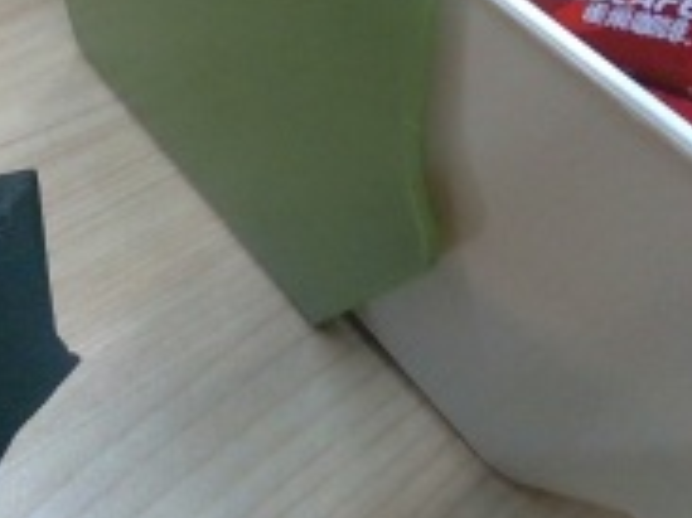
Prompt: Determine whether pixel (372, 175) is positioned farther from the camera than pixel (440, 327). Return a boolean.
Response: false

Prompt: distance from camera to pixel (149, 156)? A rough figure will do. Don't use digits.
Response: twenty-three centimetres

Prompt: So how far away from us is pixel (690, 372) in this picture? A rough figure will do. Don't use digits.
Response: nine centimetres

